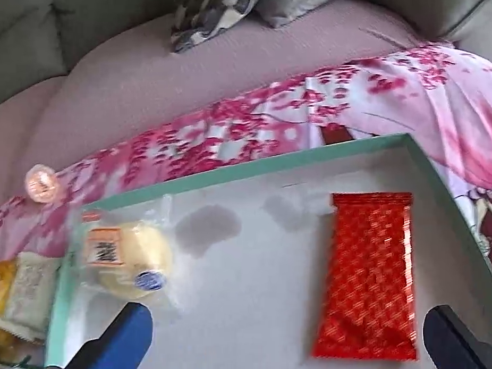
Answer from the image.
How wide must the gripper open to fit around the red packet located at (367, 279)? 5.5 cm.
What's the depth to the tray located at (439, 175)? 21.1 cm.
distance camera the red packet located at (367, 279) 19.1 cm.
